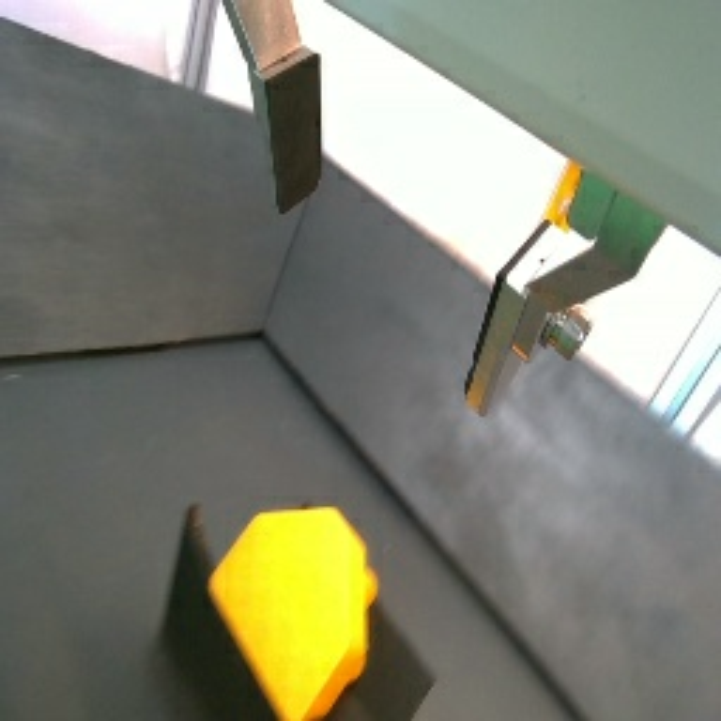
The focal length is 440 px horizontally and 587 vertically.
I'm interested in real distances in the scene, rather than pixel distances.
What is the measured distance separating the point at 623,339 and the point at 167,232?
498 millimetres

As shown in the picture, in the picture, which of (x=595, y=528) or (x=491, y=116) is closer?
(x=595, y=528)

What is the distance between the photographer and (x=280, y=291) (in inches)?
21.07

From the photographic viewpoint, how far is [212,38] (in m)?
0.876

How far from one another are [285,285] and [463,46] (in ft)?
1.562

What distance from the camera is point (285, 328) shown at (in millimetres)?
512

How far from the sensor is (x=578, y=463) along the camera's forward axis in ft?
1.294

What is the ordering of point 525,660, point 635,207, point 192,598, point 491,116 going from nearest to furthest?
point 635,207 < point 192,598 < point 525,660 < point 491,116

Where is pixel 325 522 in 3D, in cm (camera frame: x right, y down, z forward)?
(-1.2, 5.4, 20.2)

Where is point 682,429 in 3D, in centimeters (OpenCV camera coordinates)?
(32.6, 4.9, 43.0)

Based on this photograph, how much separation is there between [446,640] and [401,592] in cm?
4.2

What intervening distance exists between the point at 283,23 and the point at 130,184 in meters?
0.334

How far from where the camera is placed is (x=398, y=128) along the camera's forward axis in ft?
2.150

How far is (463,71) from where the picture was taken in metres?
0.073

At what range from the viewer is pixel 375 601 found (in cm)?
28.0

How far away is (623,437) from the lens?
1.299 feet

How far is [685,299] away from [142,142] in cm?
56.3

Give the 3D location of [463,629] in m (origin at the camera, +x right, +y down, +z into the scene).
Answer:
(0.088, 0.157, 0.345)

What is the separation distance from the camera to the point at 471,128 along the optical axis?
0.584 metres

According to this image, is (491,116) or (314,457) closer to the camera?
(314,457)

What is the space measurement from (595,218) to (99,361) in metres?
0.398

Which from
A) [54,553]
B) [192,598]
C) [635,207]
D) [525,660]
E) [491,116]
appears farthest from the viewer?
[491,116]

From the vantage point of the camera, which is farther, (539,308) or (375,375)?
(375,375)
